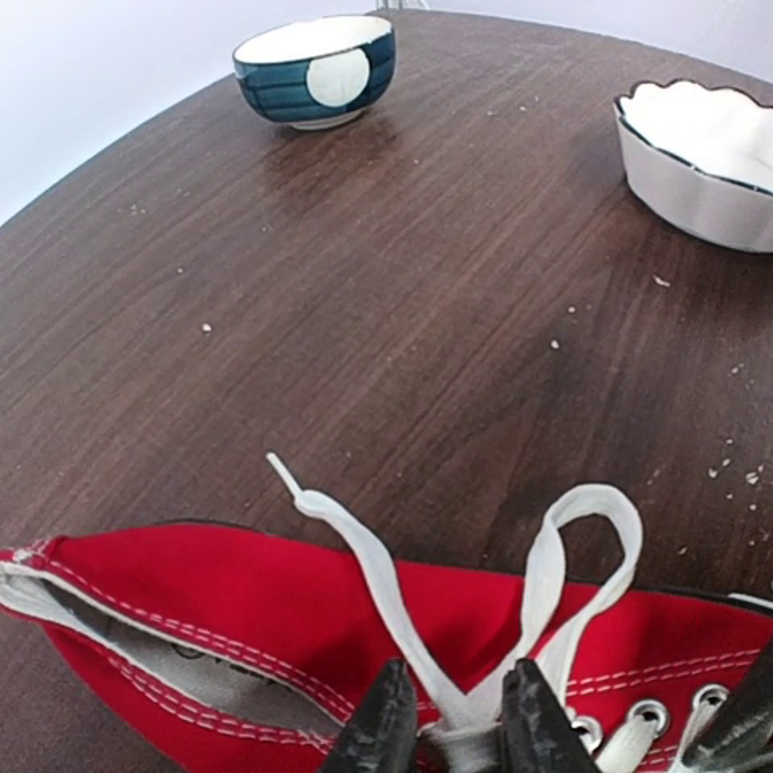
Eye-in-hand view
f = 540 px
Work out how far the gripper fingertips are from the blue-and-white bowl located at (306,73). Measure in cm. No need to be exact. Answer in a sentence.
Distance is 33 cm.
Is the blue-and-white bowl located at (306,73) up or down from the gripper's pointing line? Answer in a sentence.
It's up in the gripper's frame.
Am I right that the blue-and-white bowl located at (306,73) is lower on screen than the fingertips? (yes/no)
No.
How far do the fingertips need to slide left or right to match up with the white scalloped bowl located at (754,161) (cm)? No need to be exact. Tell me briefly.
About 19 cm to the right, I think.
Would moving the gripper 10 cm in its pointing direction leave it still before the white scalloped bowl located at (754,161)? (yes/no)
yes
